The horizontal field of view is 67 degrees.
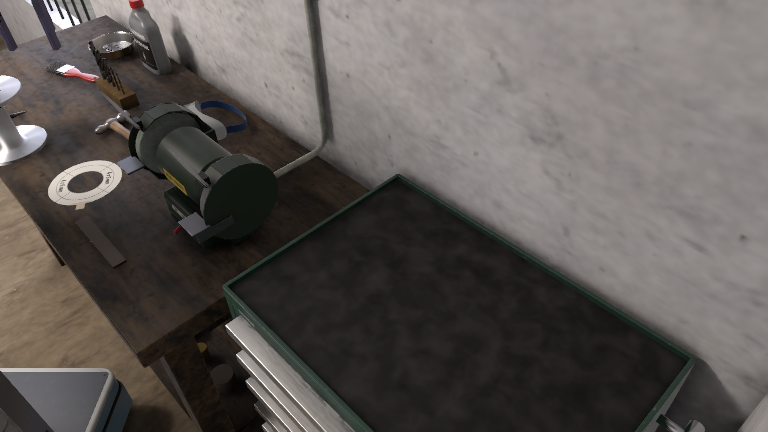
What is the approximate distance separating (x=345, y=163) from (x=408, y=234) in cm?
37.9

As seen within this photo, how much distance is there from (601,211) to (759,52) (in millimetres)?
342

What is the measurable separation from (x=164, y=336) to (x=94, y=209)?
45.5 cm

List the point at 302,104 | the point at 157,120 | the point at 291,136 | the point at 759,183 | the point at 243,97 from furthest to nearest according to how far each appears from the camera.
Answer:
1. the point at 243,97
2. the point at 291,136
3. the point at 302,104
4. the point at 157,120
5. the point at 759,183

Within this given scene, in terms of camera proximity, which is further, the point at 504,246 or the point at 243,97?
the point at 243,97

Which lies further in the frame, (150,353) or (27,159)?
(27,159)

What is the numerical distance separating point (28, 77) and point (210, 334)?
100.6cm

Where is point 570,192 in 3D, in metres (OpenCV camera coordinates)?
(0.310, -0.039, 0.968)

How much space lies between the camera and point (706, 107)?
2.398ft

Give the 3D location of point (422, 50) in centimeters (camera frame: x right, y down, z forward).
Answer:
(7.0, -30.1, 106.0)

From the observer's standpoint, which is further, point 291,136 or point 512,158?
point 291,136

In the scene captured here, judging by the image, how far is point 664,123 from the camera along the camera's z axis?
78.3cm

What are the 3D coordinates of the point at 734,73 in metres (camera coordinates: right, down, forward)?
(0.412, -0.168, 0.687)

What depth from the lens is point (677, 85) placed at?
74.4 centimetres

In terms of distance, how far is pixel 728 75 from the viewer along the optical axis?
693 millimetres

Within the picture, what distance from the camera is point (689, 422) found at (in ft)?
3.071

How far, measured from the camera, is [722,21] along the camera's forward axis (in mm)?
668

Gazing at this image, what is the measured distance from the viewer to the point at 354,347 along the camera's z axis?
0.979 metres

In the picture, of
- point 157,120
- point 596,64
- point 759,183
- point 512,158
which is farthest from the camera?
point 157,120

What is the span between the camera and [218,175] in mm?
1092

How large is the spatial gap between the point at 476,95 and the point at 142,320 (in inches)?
30.10

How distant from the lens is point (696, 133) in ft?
2.485

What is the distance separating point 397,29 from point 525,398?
2.233 feet
